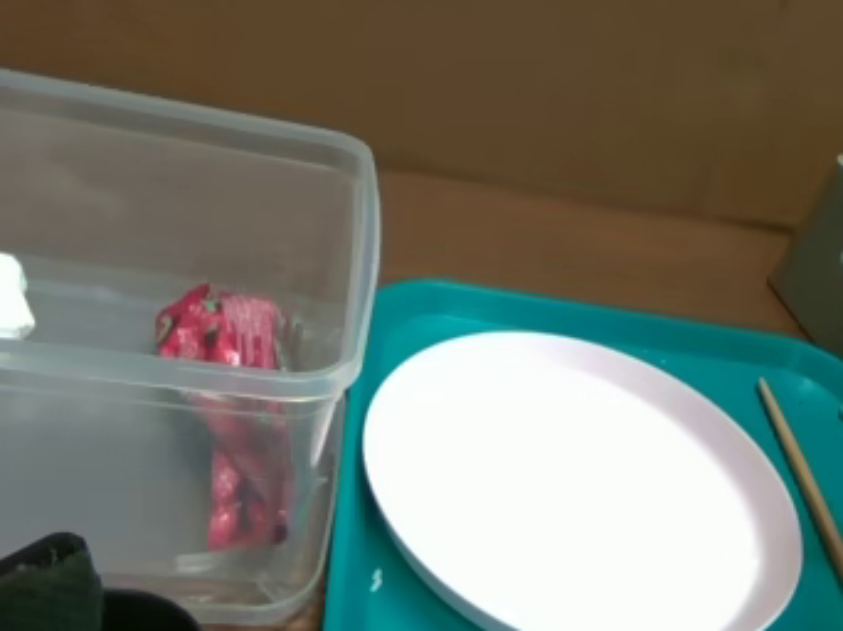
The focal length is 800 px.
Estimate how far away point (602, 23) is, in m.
0.57
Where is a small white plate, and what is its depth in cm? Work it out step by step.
Position in the image: (585, 499)
Edge pixels: (373, 400), (785, 606)
Span in pixels = √((785 − 373)² + (606 − 400)²) = 461 px
Actual span ≈ 18.1 cm
Distance from the camera = focal length × actual span ÷ span in pixels = 800 × 18.1 ÷ 461 = 31.4 cm
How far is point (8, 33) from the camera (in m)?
0.53
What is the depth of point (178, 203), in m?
0.37
